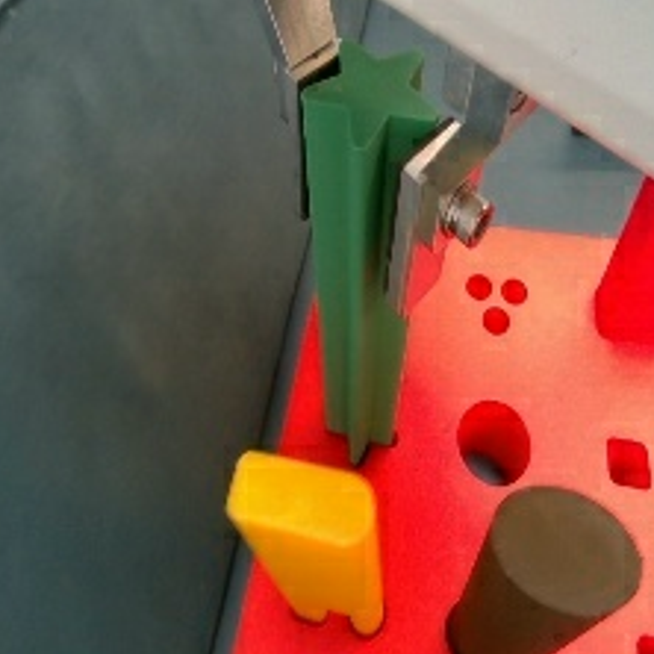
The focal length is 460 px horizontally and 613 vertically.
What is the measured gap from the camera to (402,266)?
131mm

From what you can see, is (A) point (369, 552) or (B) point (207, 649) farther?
(B) point (207, 649)

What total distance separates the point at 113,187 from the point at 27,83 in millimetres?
56

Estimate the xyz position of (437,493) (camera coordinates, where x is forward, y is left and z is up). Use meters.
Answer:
(0.222, -0.054, -0.061)

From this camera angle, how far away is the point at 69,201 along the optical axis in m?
0.249

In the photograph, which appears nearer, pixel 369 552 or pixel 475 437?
pixel 369 552

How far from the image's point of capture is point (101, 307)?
247 mm

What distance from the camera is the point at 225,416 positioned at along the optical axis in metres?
0.283

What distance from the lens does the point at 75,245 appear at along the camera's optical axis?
24.5 cm

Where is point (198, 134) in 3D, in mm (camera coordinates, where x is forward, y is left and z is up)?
(318, 88, 99)

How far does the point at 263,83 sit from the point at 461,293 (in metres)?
0.210

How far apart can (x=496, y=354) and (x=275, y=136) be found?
0.711ft

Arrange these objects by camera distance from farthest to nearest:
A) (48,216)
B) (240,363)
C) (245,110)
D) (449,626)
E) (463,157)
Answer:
(245,110) > (240,363) > (48,216) > (449,626) > (463,157)

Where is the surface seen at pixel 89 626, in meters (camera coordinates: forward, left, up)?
(0.210, 0.109, -0.103)

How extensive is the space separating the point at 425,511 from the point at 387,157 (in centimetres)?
14.1

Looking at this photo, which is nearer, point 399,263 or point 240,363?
point 399,263

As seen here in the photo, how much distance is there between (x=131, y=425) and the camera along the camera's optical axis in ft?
0.798

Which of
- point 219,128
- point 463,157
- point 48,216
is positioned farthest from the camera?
point 219,128

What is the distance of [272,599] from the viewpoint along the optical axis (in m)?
0.210

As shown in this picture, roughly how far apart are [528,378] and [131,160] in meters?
0.248

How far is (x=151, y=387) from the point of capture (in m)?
0.256

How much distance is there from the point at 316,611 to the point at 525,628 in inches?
3.66

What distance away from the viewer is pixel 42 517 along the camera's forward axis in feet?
0.681
